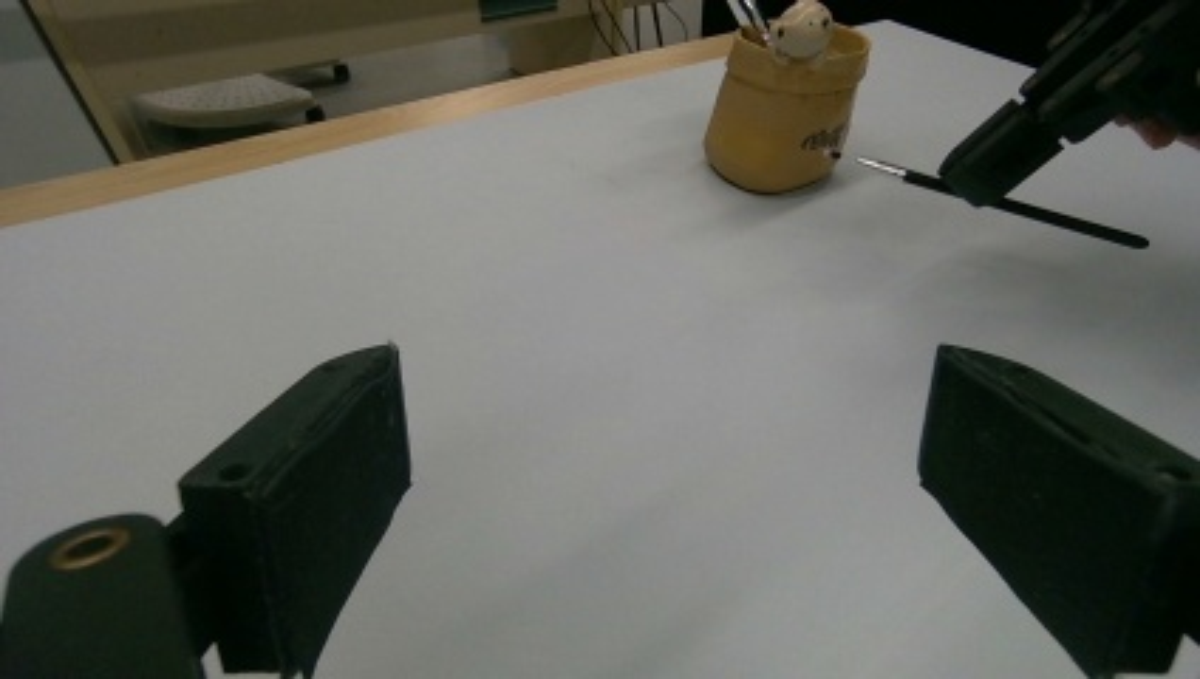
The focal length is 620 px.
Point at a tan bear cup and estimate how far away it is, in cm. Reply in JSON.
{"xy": [785, 97], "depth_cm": 32.6}
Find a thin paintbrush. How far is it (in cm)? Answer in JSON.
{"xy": [1040, 216], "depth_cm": 31.1}
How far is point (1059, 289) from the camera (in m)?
0.306
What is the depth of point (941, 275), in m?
0.312
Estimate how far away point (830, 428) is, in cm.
23.8
